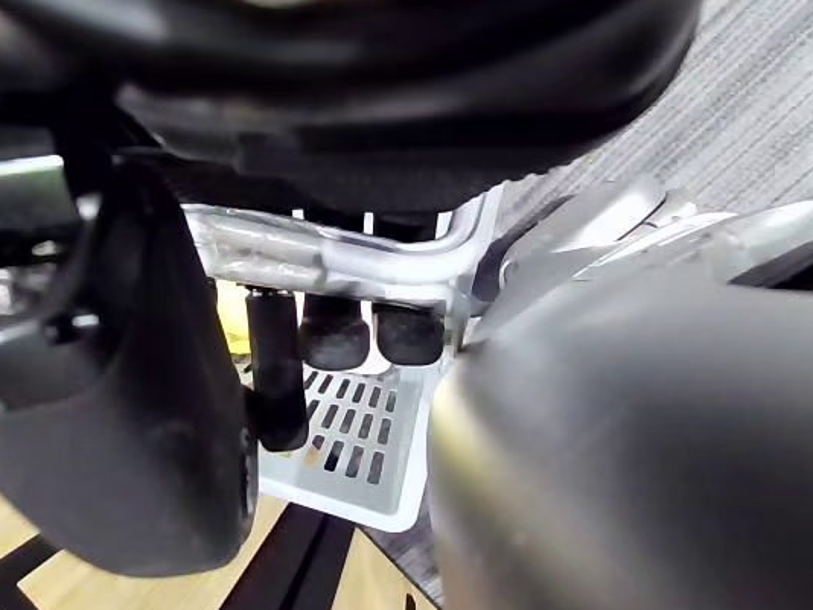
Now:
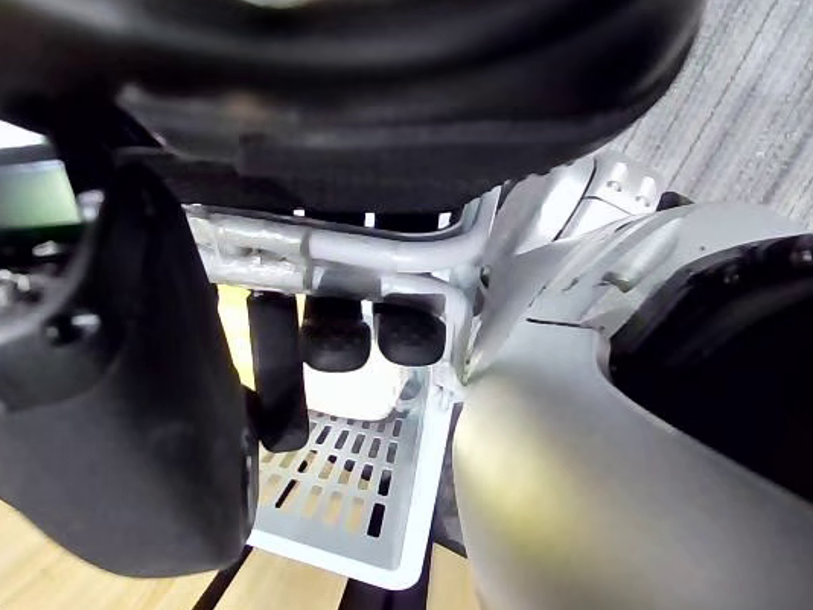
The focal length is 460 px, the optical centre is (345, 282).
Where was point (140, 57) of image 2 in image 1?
on the gripper
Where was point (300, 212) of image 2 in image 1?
moved
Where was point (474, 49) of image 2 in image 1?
on the gripper
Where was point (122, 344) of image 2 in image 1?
on the gripper
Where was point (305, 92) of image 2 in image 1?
on the gripper
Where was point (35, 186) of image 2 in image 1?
moved
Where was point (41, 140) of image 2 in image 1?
moved
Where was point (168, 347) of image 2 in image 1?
on the gripper
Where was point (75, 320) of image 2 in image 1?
on the gripper
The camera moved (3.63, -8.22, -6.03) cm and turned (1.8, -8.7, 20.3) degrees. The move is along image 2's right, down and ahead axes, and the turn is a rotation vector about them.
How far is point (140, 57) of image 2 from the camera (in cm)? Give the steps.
Same point in image 1: it moves with the camera, so can't triangulate
Depth ≈ 4.2 cm
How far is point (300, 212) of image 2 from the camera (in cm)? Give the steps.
Same point in image 1: it moved, so can't triangulate
Depth ≈ 8.4 cm
